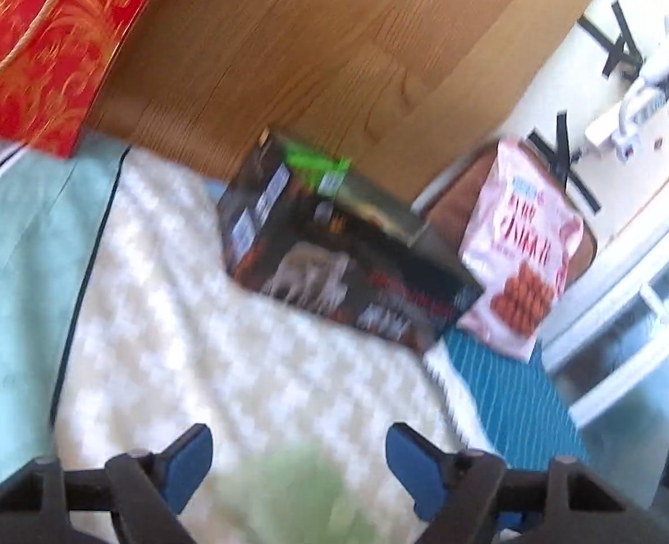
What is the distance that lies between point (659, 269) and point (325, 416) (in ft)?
2.359

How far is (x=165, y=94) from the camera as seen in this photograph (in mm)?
349

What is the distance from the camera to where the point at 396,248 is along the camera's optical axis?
289 mm

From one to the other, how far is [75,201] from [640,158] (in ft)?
2.492

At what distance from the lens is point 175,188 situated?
1.015ft

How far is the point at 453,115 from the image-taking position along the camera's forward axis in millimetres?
427

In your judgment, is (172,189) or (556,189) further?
(556,189)

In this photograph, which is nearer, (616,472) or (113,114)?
(113,114)

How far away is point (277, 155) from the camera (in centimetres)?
27.9

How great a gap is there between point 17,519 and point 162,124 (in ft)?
1.239

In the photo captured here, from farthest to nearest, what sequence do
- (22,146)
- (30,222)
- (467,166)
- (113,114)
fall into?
1. (467,166)
2. (113,114)
3. (22,146)
4. (30,222)

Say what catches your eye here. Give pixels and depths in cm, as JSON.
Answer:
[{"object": "red gift bag", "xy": [9, 37], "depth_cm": 18.5}, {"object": "pink snack bag", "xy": [521, 243], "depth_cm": 46.0}, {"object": "white patterned blanket", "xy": [192, 340], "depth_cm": 20.5}, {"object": "wooden headboard", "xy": [324, 43], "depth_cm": 35.6}, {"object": "dark snack box", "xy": [341, 260], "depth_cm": 28.1}]

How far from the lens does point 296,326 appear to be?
0.910 feet

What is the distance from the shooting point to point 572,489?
0.075 meters

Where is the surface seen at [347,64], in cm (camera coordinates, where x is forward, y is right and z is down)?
(37.5, 1.5, -20.0)

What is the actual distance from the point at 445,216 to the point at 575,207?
0.744 ft

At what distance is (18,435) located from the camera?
10.4 cm

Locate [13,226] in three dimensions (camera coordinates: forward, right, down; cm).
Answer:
(17.2, -16.2, -3.0)
